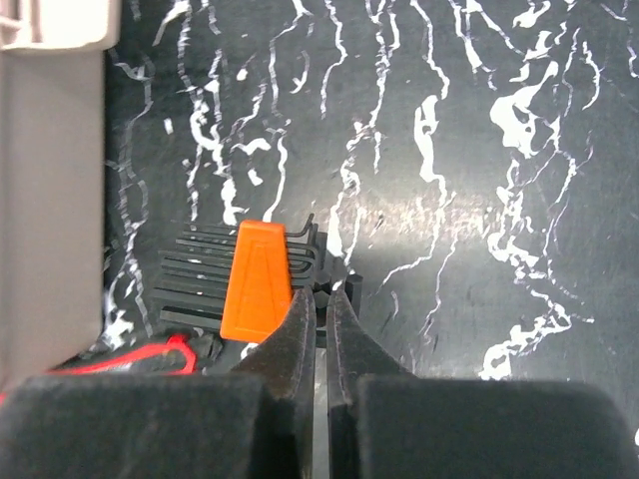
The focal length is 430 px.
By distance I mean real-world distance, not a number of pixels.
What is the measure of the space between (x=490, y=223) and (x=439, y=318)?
6.6 centimetres

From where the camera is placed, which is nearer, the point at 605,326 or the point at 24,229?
the point at 24,229

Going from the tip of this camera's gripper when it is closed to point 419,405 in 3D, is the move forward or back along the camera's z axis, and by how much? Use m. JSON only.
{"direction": "back", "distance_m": 0.117}

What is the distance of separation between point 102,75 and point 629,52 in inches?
12.93

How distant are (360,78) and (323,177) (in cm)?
6.6

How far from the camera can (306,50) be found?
27.8 cm

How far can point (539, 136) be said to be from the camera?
257mm

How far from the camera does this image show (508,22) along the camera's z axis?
261mm

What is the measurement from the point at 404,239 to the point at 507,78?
0.116m

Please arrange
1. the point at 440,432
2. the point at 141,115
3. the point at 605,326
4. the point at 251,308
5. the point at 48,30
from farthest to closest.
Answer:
the point at 141,115 > the point at 605,326 > the point at 48,30 > the point at 251,308 > the point at 440,432

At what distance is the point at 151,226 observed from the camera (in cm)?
29.0

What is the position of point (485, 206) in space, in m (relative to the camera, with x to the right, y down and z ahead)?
(0.101, -0.020, 0.260)

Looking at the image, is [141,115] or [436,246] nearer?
[436,246]

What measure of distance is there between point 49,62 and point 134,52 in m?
0.076

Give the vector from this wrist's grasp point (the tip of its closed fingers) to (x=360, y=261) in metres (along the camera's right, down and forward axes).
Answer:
(0.025, -0.007, 0.121)

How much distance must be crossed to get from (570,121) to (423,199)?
0.098 m

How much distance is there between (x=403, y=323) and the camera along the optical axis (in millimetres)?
266

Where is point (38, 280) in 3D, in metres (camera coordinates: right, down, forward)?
(-0.143, 0.021, 0.221)

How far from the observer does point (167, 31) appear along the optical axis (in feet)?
0.958

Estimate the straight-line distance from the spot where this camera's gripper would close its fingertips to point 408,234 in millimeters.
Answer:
132

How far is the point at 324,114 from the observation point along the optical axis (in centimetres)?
27.6

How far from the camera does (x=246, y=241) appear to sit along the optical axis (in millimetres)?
151

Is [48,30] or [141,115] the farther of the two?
[141,115]

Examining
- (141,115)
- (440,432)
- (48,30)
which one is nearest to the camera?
(440,432)

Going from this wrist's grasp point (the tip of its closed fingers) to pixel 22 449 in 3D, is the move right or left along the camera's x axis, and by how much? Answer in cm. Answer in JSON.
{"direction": "left", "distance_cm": 2.2}

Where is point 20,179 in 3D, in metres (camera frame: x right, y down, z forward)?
(-0.142, -0.029, 0.208)

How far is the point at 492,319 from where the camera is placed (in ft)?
0.848
